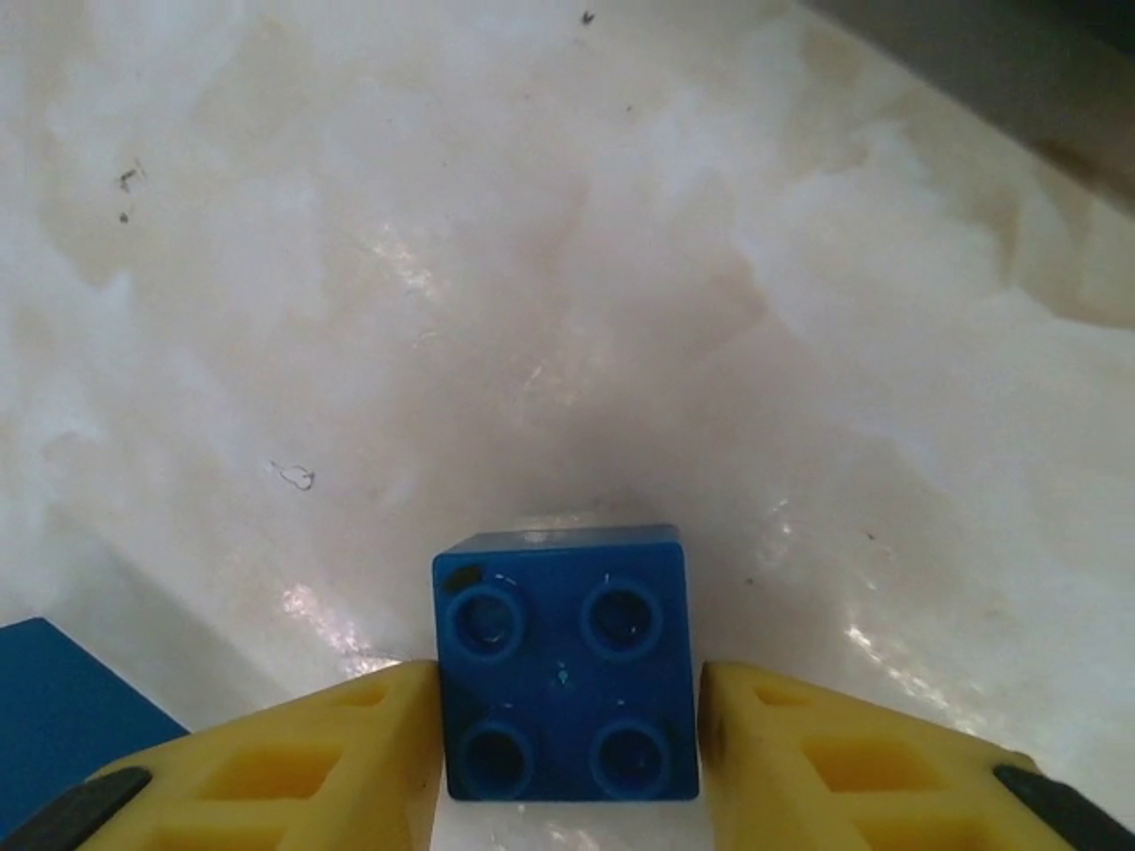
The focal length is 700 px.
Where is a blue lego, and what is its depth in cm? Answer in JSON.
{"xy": [73, 717], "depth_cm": 10.3}
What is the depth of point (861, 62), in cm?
10.0
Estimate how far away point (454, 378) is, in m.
0.107
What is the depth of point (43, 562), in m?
0.116
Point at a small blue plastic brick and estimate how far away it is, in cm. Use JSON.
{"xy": [561, 624], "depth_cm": 8.4}
